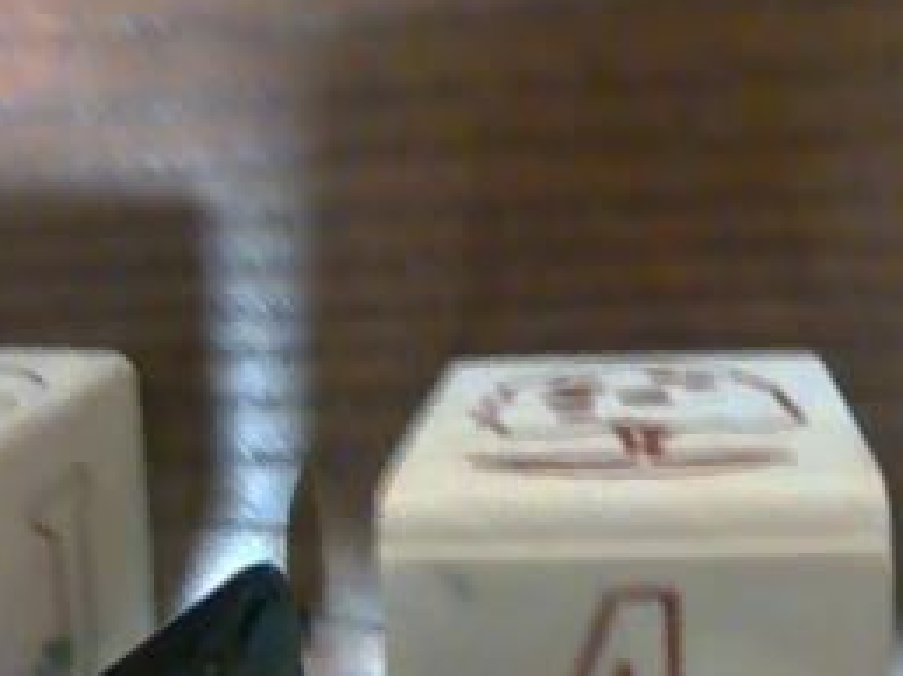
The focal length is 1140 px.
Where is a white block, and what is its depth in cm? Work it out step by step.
Position in the image: (635, 499)
Endpoints: (386, 618), (890, 618)
Apparent span = 890 - 386 = 504 px
Actual span: about 3.1 cm
Depth = focal length * actual span / apparent span = 1140 * 3.1 / 504 = 7.0 cm
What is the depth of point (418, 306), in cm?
9.5
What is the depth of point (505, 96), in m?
0.092
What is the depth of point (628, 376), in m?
0.090
